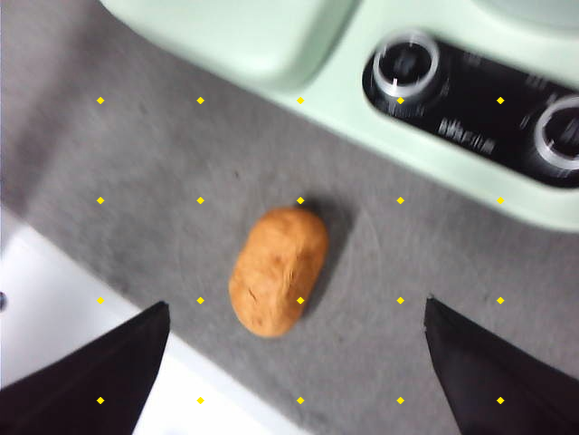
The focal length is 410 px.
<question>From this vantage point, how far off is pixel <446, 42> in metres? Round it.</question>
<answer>Approx. 0.22 metres</answer>
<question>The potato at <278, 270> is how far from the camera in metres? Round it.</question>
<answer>Approx. 0.26 metres</answer>
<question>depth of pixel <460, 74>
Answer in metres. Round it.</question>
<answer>Approx. 0.22 metres</answer>
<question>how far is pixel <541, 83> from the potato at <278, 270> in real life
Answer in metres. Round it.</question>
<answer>Approx. 0.18 metres</answer>
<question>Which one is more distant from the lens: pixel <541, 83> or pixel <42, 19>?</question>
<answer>Pixel <42, 19></answer>
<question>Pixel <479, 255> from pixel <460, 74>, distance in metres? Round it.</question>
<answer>Approx. 0.12 metres</answer>
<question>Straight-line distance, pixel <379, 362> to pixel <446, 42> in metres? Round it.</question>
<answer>Approx. 0.21 metres</answer>
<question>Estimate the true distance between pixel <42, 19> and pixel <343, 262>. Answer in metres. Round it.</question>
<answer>Approx. 0.38 metres</answer>
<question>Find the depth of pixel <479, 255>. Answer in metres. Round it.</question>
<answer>Approx. 0.26 metres</answer>
